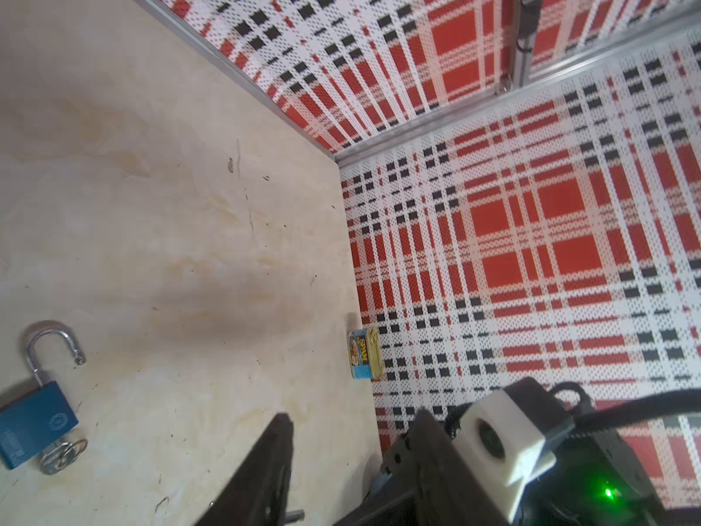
the spot at pixel (58,316) camera depth: 23 centimetres
the spot at pixel (170,183) vs the spot at pixel (482,90) nearer: The spot at pixel (170,183)
more distant of the spot at pixel (387,109) / the spot at pixel (78,455): The spot at pixel (387,109)
the spot at pixel (248,248)/the spot at pixel (472,465) farther from lens: The spot at pixel (248,248)
